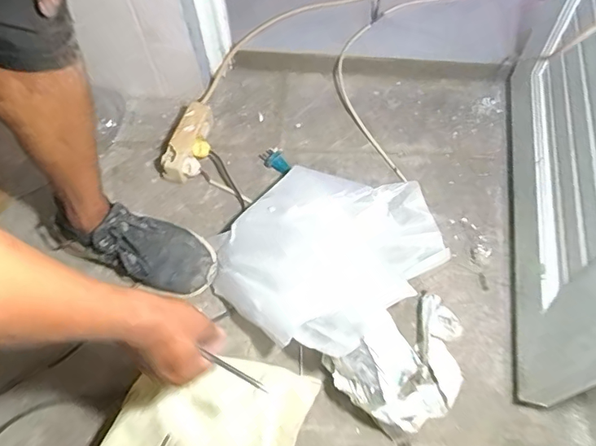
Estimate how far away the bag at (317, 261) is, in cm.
75.3
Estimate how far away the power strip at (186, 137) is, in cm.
89.6
